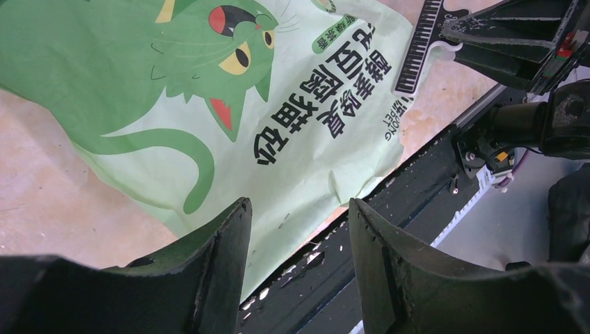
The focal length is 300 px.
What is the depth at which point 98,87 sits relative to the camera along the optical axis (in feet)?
0.56

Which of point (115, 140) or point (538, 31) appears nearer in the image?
point (115, 140)

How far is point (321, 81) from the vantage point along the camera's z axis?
22.7 centimetres

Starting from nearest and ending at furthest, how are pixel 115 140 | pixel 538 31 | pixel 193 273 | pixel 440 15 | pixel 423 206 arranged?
pixel 193 273
pixel 115 140
pixel 538 31
pixel 440 15
pixel 423 206

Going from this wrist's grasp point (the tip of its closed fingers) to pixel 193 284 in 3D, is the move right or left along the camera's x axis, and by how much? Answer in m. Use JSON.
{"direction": "left", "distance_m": 0.025}

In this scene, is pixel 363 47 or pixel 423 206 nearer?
pixel 363 47

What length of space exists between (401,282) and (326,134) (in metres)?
0.15

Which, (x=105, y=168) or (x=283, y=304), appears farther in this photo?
(x=283, y=304)

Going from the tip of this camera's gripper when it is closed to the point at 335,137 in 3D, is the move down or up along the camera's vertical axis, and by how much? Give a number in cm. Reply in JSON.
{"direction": "up", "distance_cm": 4.1}

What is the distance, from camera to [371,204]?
343 millimetres

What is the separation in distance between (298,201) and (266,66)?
101 millimetres

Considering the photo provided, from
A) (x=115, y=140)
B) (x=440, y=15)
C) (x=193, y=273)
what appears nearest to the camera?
(x=193, y=273)

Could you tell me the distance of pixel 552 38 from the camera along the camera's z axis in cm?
21.5

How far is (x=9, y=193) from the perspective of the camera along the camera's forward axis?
0.19 meters

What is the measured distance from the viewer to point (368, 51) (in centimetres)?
24.5

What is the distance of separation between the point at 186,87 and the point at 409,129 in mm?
270

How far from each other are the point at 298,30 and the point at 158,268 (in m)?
0.20

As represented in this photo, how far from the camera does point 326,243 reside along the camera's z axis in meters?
0.32

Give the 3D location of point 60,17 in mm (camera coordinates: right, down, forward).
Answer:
(-130, -81, 161)

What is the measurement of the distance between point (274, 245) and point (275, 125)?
0.08 m

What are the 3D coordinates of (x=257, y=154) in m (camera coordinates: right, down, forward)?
(-0.030, -0.009, 0.213)

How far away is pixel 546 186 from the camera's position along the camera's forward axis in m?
0.56

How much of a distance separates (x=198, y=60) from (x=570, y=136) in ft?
1.31

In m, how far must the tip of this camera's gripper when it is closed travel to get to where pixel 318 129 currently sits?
0.08

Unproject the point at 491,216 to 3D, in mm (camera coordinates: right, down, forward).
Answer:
(302, 77, 469)

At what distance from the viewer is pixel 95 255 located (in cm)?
21.3

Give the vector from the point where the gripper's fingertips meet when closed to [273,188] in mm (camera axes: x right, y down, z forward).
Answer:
(-18, -5, 54)
